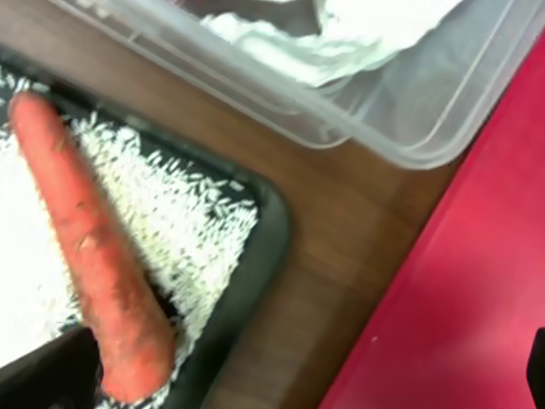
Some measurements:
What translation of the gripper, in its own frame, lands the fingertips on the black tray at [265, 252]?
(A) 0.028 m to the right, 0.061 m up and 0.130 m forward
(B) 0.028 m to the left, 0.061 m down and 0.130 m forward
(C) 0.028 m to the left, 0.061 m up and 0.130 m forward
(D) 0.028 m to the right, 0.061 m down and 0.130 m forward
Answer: B
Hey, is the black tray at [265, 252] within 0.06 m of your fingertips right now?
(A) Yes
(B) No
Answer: B
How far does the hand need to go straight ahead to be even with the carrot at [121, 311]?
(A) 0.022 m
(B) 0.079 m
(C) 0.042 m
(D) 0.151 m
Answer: B
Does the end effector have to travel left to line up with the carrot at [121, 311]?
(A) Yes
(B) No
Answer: A
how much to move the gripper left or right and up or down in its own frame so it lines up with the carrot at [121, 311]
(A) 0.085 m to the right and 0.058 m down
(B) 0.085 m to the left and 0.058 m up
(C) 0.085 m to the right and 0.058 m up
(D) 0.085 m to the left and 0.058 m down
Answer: D
